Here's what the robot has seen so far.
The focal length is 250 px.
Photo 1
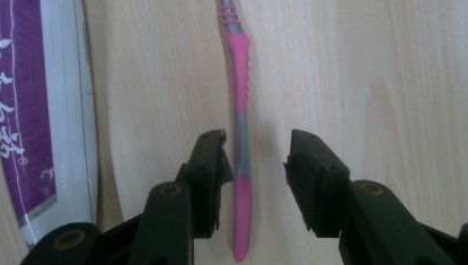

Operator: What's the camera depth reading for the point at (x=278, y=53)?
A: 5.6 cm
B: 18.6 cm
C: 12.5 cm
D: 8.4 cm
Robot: C
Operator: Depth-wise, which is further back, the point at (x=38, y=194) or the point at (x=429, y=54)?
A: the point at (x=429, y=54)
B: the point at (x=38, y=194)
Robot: A
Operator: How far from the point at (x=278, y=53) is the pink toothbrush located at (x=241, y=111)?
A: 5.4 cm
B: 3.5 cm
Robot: B
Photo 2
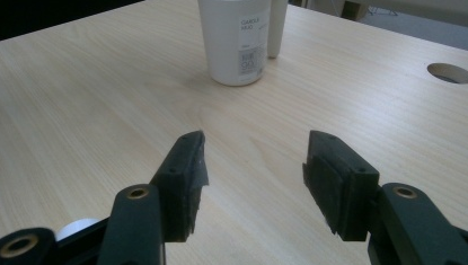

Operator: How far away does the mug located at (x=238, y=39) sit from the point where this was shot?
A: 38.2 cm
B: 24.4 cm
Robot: B
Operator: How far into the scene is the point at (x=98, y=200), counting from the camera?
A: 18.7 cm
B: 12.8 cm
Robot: A
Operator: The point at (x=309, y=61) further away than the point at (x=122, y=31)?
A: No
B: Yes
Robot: A
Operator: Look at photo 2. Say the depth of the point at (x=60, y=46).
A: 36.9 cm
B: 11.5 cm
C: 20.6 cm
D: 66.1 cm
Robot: A
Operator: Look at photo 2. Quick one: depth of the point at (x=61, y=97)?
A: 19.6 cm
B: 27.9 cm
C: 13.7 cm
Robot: B
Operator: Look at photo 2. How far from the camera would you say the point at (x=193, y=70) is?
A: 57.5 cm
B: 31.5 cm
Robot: B
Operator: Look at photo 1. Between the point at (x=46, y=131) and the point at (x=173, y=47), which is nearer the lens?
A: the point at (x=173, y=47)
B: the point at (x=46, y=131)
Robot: B
